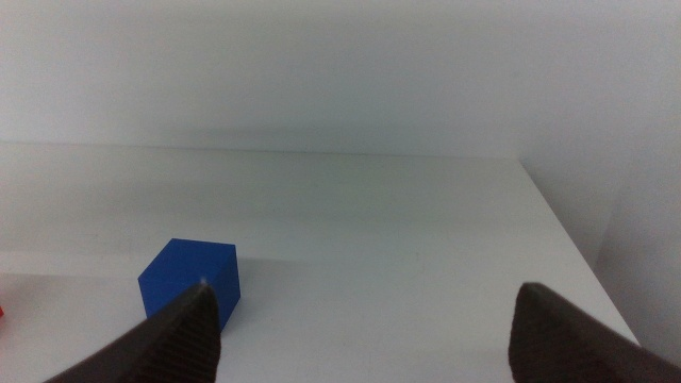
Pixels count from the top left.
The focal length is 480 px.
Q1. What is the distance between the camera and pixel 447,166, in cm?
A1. 62.7 centimeters

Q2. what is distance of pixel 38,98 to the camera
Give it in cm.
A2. 63.5 centimeters

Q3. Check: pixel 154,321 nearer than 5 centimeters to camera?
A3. No

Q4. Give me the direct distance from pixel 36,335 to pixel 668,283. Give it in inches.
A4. 24.5 inches

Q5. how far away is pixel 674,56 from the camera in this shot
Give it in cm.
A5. 56.4 centimeters

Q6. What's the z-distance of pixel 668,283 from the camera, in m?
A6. 0.544 meters

